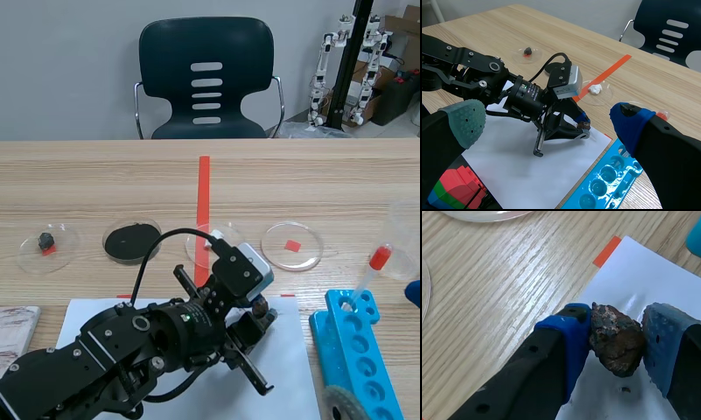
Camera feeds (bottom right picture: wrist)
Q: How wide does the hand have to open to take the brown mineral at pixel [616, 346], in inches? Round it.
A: Roughly 1 inch.
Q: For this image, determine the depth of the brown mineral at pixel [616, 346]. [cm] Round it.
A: Roughly 13 centimetres.
